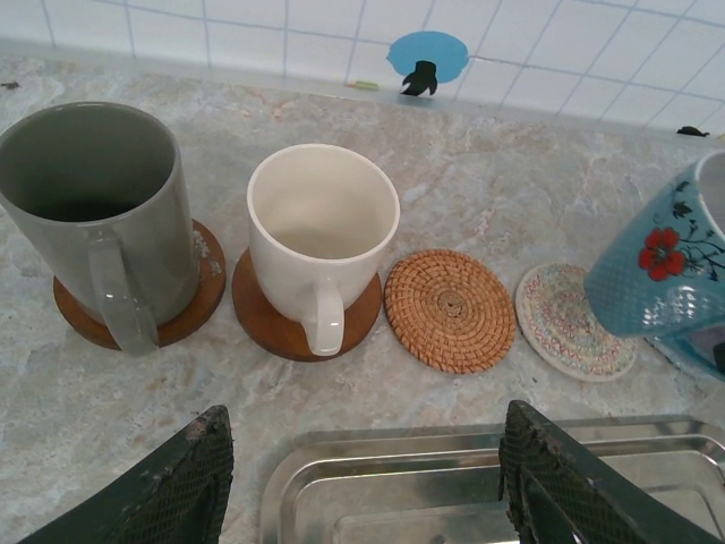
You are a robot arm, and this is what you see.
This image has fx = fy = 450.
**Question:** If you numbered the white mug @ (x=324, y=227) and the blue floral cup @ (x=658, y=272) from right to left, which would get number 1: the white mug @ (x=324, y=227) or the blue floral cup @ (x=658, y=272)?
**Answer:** the blue floral cup

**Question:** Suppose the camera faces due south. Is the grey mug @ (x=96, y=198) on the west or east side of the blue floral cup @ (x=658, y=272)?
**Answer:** east

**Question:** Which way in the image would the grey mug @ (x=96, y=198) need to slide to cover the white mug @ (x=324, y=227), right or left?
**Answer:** right

